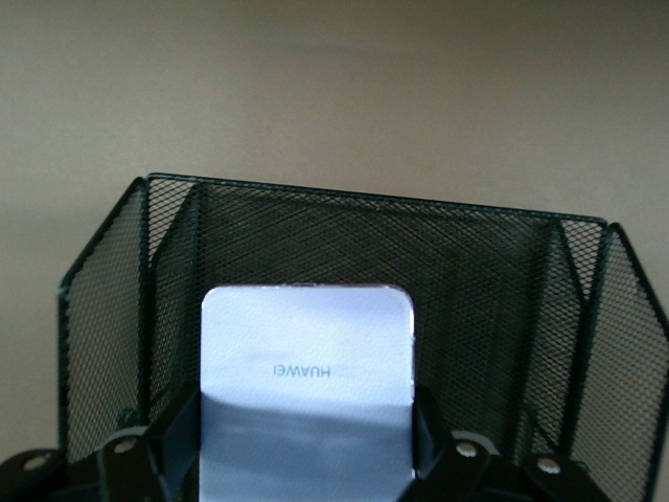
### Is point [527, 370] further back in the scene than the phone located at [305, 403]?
yes

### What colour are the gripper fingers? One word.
Black

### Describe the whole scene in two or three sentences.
A pale Huawei phone is held between black gripper fingers at the bottom of the view, with its logo upside down. Behind it is a dark wire mesh basket or organizer with angled sides. The background is a plain beige-brown surface.

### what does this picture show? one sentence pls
A gripper is holding a light-coloured Huawei phone in front of a dark metal mesh container, against a plain tan background.

